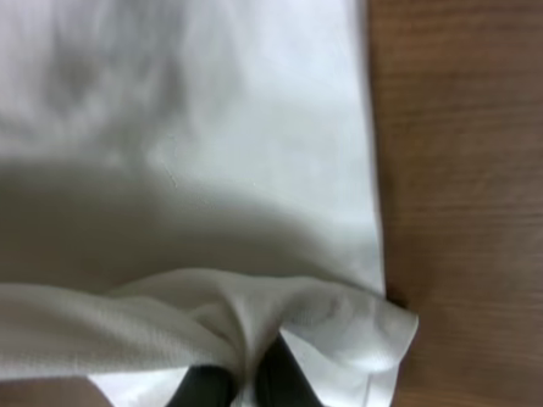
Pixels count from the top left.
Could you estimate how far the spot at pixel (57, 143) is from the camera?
Roughly 11.1 centimeters.
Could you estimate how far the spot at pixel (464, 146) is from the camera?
Roughly 8.8 centimeters.
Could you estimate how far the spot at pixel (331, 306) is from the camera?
Roughly 11.3 centimeters.
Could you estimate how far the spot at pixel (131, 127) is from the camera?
Roughly 10.4 centimeters.
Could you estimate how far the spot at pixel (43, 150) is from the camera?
Roughly 11.3 centimeters.
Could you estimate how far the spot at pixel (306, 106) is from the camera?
Roughly 9.1 centimeters.
